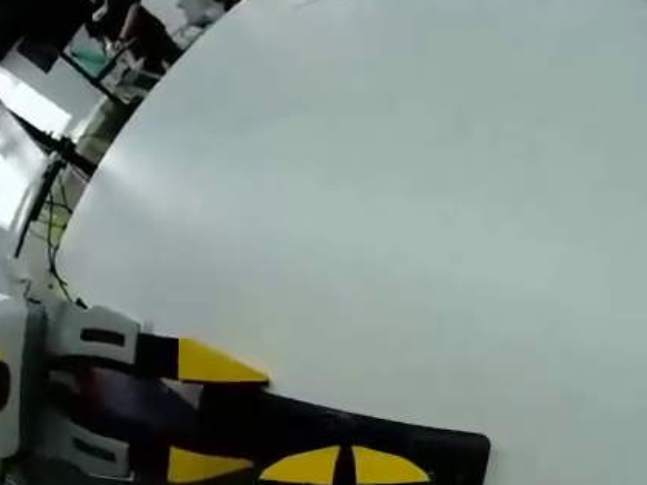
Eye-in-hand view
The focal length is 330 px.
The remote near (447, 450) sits 0.099 metres from the camera.
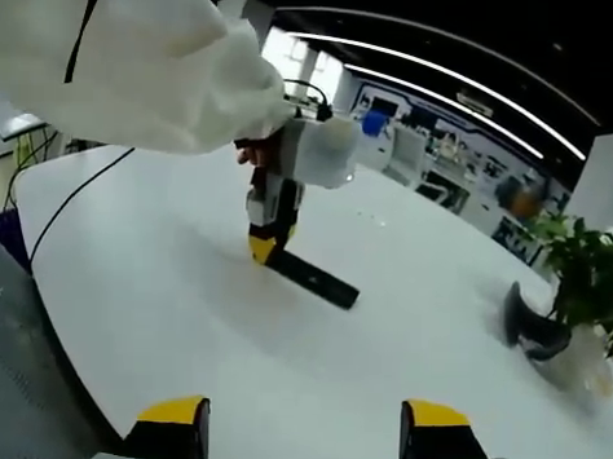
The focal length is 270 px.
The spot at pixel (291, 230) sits 0.372 metres from the camera.
